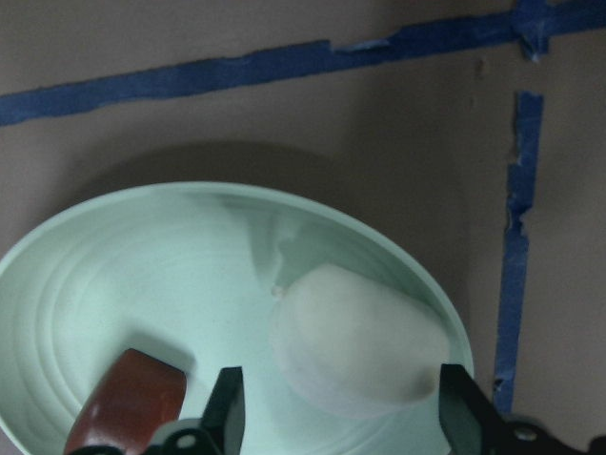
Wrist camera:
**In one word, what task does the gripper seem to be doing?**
Grasping

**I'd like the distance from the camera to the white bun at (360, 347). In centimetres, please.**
15.5

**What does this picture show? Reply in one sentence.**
A dark gripper is positioned over a pale green dish holding a whitish rounded object and a reddish-brown one.

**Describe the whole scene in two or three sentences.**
A pale green round dish sits on a brownish-grey surface marked with strips of blue tape. Inside it are a whitish rounded object and a glossy reddish-brown object. Two dark gripper fingers reach in from the bottom of the view, on either side of the whitish object.

